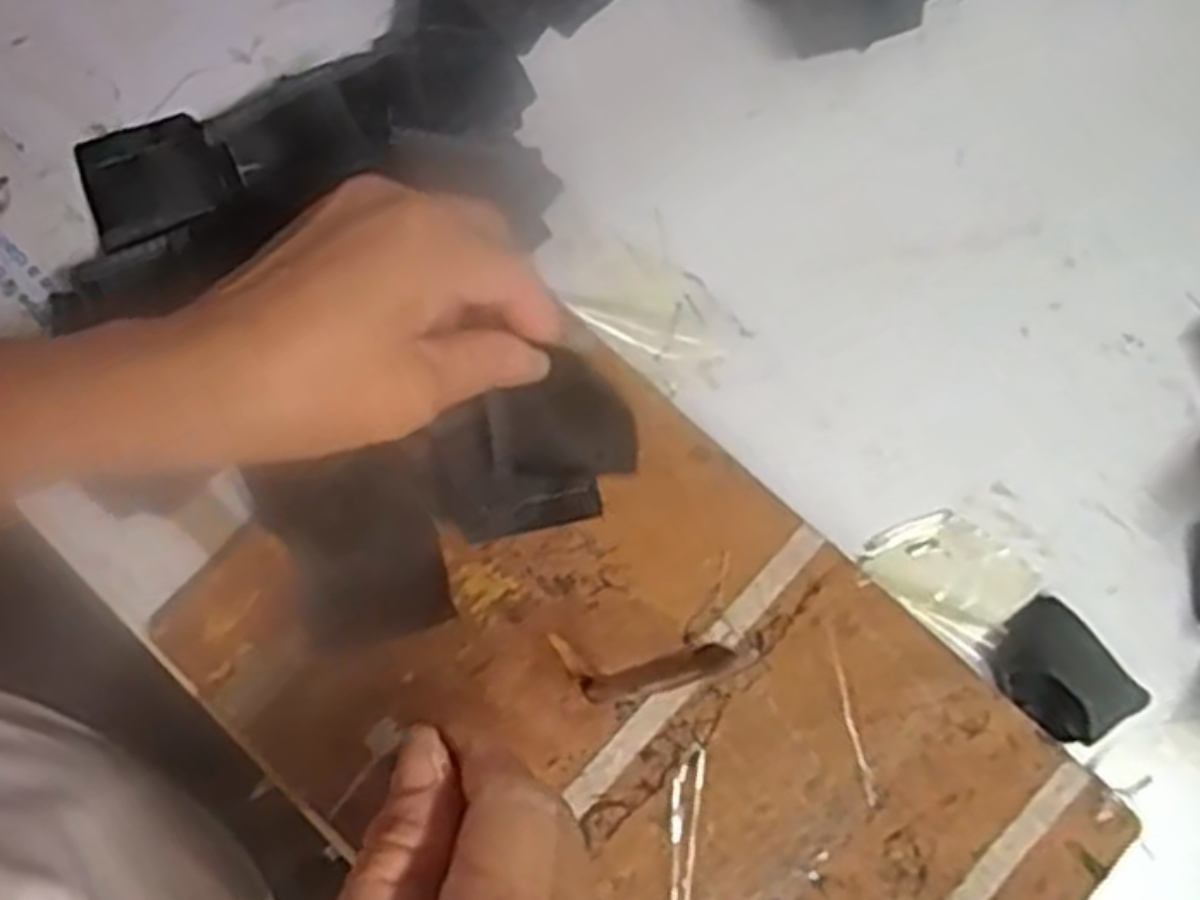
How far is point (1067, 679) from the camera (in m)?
0.35
